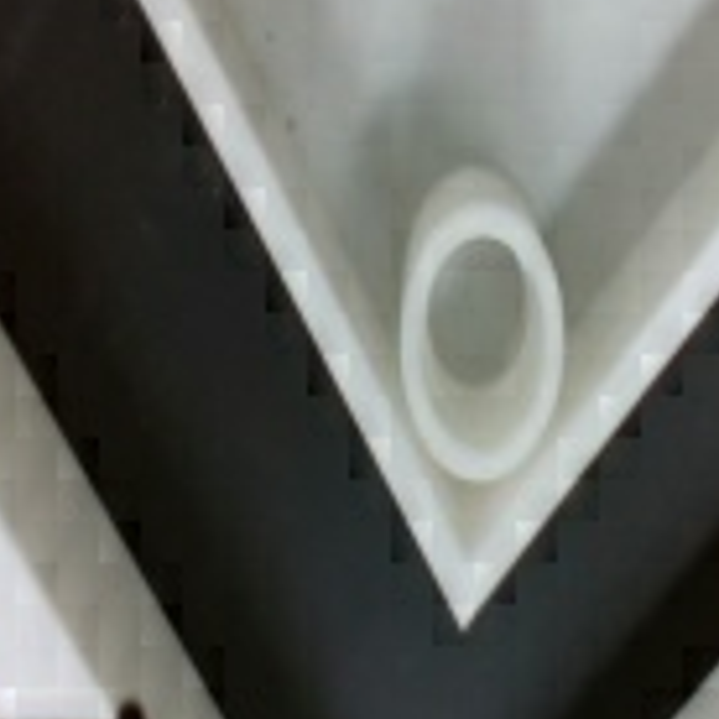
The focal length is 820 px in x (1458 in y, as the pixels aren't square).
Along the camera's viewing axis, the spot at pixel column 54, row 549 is 182 mm out.
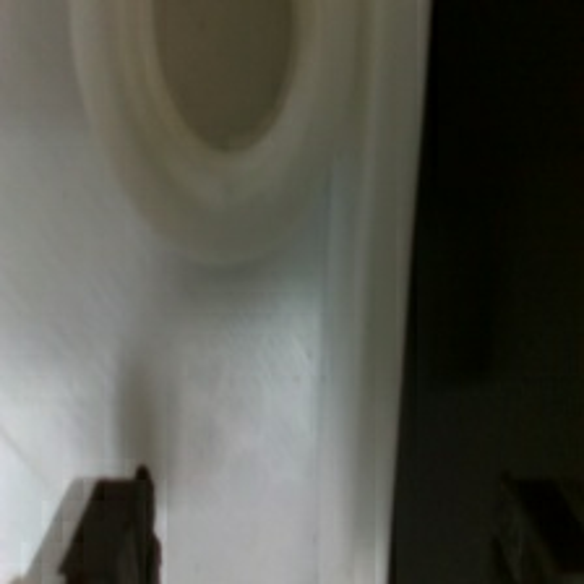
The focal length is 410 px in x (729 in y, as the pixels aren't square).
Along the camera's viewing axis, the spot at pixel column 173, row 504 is 98 mm out.
